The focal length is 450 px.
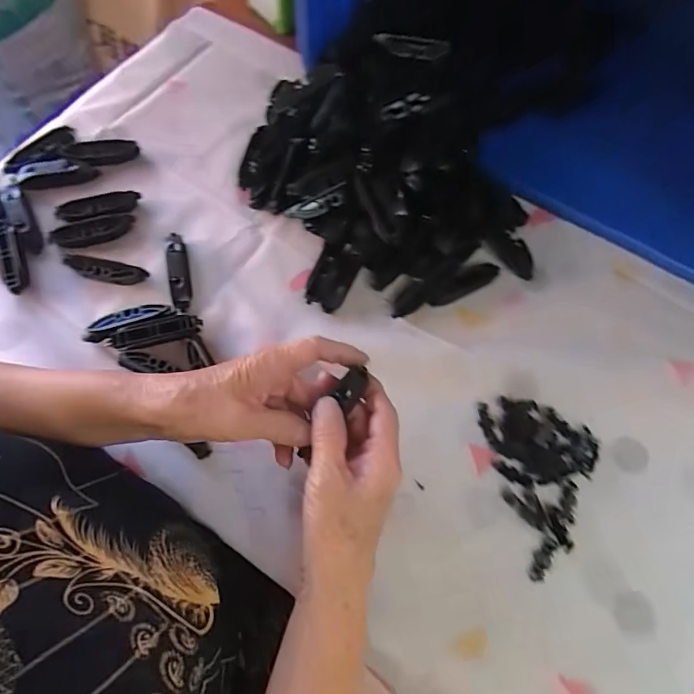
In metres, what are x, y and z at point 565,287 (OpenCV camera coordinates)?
(0.213, -0.058, 0.439)

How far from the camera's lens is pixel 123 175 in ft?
1.546

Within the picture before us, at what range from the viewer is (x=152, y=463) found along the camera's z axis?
1.178 feet

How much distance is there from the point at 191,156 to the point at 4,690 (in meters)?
0.466

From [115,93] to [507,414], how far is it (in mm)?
537

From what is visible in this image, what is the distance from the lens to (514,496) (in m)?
0.375

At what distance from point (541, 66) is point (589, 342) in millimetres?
315

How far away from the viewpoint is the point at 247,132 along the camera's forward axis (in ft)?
1.608

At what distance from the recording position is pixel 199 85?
530 millimetres

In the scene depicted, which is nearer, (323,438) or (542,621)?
(323,438)

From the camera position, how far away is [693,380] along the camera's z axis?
407mm

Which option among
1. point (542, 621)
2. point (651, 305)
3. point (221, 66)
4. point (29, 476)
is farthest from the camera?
point (221, 66)

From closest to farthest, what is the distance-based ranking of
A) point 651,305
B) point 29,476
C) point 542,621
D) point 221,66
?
point 29,476 → point 542,621 → point 651,305 → point 221,66

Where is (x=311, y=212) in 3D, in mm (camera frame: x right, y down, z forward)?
(-35, -133, 444)

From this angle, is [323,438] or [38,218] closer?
[323,438]

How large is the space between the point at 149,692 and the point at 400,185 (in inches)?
15.75

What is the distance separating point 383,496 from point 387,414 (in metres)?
0.058

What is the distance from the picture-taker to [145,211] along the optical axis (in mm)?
459

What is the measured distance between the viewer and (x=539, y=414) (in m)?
0.396

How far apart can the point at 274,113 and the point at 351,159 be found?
12.7cm

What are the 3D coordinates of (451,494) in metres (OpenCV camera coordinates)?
(0.088, 0.124, 0.377)

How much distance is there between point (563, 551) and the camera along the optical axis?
1.181 ft
